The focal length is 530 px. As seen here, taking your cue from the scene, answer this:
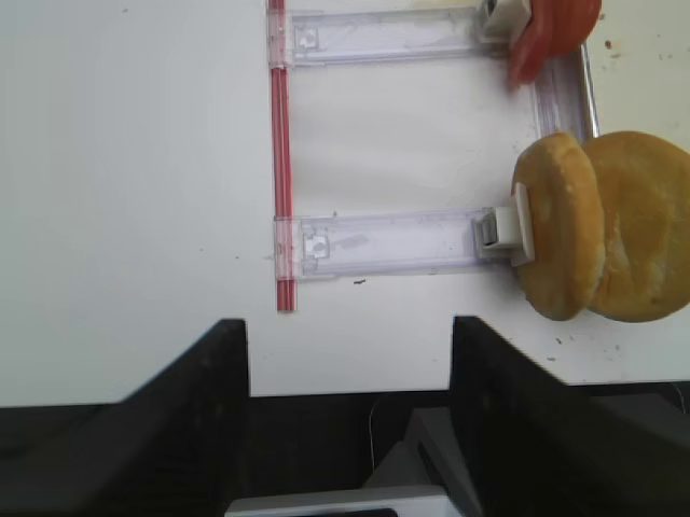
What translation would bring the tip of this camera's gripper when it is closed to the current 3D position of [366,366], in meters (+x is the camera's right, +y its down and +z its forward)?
(0.011, 0.050, 0.188)

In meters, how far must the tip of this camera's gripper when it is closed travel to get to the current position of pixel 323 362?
0.195

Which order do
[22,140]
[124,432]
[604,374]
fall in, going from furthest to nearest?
[22,140]
[604,374]
[124,432]

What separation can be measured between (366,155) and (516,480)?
263mm

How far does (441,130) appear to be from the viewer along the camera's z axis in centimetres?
33.1

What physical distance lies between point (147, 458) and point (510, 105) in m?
0.316

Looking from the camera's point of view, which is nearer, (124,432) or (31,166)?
(124,432)

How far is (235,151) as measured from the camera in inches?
13.00

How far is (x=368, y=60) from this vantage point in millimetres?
339

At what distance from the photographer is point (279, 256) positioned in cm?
31.8

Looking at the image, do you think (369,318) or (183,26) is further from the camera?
(183,26)

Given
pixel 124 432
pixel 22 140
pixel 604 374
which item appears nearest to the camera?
pixel 124 432

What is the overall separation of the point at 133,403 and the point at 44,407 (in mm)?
281

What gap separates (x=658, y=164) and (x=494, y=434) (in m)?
0.205

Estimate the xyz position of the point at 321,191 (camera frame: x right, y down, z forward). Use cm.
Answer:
(-1.5, -2.6, 32.5)

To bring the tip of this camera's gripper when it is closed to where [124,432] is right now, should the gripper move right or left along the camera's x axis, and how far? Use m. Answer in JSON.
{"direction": "left", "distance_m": 0.031}

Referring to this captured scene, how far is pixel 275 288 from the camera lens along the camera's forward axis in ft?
1.038

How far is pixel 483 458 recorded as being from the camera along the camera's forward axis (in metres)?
0.097

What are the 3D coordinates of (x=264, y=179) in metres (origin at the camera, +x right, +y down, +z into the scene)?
(-0.051, -0.034, 0.327)

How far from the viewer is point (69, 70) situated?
0.341 metres

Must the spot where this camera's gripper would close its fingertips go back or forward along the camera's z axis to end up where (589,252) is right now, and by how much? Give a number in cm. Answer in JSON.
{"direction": "forward", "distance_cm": 10.1}

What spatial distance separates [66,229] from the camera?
1.061 feet

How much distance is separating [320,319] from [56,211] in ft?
0.573

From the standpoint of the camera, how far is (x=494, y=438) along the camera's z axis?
0.299ft

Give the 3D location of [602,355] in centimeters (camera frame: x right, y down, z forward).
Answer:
(14.8, 7.1, 30.9)

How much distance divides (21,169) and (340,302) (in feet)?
0.703

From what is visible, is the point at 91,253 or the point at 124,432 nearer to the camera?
the point at 124,432
